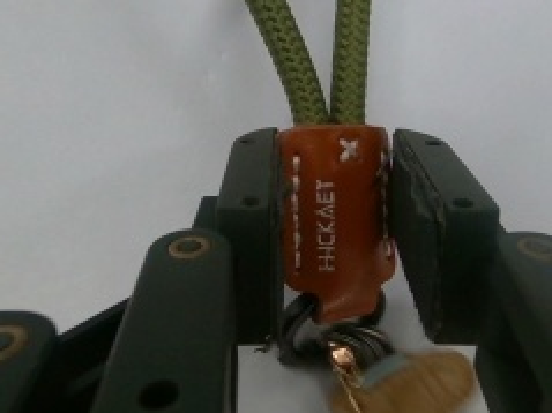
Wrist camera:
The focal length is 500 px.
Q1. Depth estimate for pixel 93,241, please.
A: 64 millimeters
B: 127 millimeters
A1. B

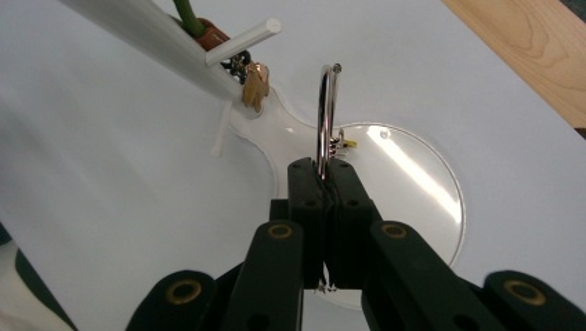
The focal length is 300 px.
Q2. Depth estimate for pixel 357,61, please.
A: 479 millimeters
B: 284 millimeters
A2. B

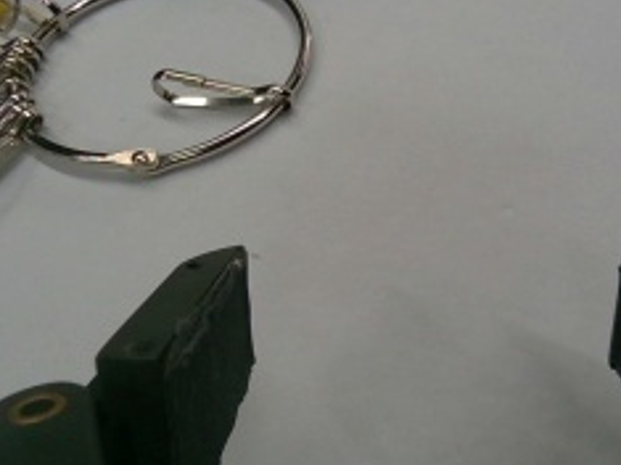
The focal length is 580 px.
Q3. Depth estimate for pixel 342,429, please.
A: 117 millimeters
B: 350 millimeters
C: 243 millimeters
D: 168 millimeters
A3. A

